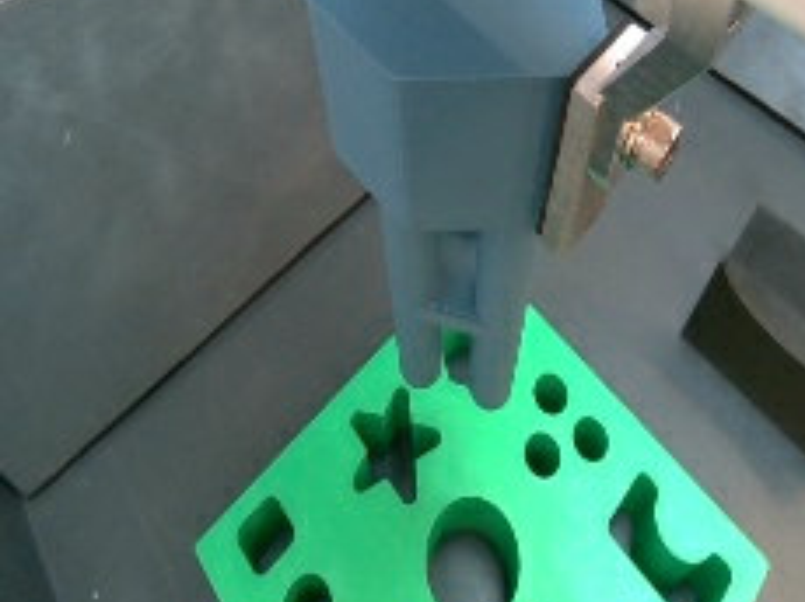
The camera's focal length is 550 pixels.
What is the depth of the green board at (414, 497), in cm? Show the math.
True size ≈ 27.1 cm
Edges: (243, 497), (705, 497)
Apparent size = 705 - 243 = 462 px
Distance from the camera = focal length * true size / apparent size = 550 * 27.1 / 462 = 32.3 cm
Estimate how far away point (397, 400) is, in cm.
35.8
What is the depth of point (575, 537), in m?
0.311
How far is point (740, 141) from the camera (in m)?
0.530
